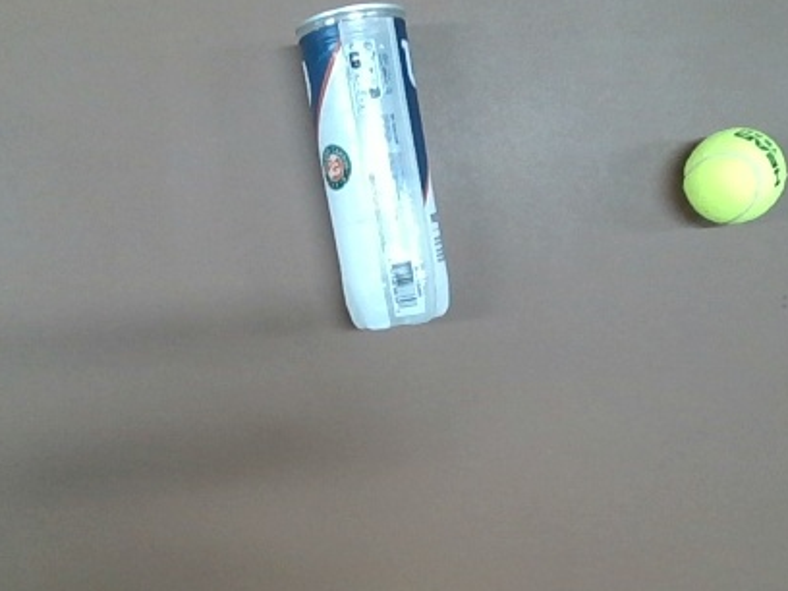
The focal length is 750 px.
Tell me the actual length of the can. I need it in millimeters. 206 mm
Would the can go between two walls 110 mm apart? yes
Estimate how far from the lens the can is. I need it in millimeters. 476 mm
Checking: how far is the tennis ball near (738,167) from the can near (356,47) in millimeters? 268 mm
